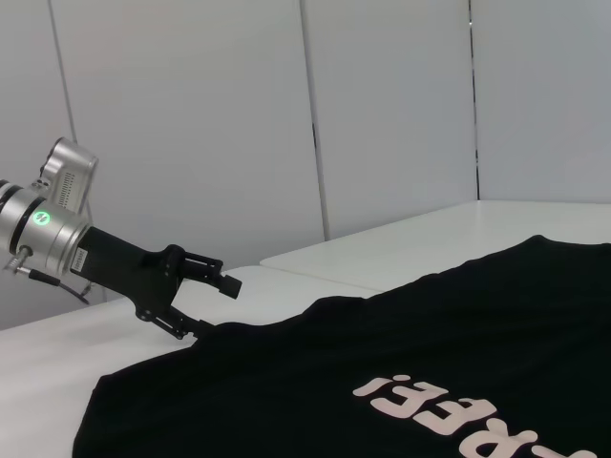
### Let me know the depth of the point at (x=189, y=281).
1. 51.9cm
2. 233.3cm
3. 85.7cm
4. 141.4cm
3.

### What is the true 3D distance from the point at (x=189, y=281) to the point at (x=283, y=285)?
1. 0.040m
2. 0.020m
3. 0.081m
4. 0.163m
4.

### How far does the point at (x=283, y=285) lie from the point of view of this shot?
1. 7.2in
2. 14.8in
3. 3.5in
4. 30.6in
4.

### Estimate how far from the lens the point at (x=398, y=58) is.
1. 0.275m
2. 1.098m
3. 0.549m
2.

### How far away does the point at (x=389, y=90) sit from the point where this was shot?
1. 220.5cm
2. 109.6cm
2.

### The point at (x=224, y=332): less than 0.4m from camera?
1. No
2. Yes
1.

